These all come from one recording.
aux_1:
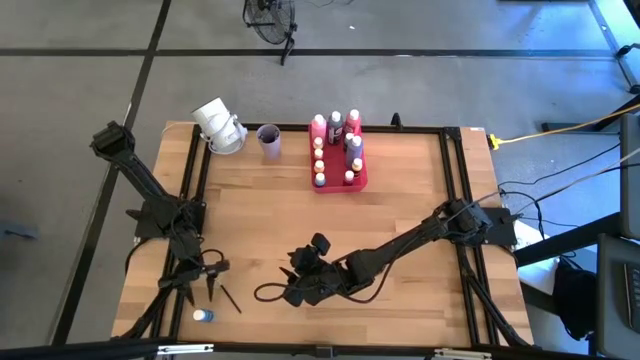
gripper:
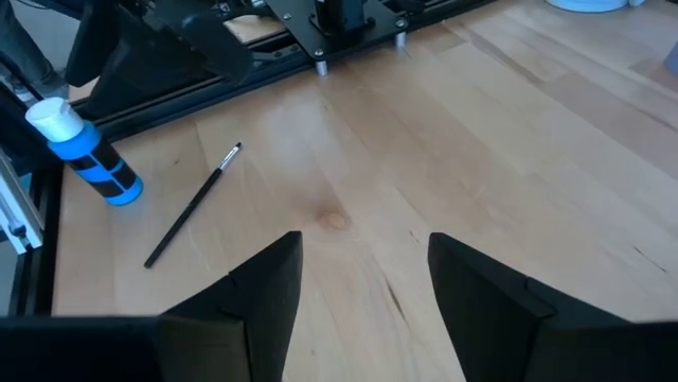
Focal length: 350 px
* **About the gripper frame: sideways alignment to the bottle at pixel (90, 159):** 8.1 inches left
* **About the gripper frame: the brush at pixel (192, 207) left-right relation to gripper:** left
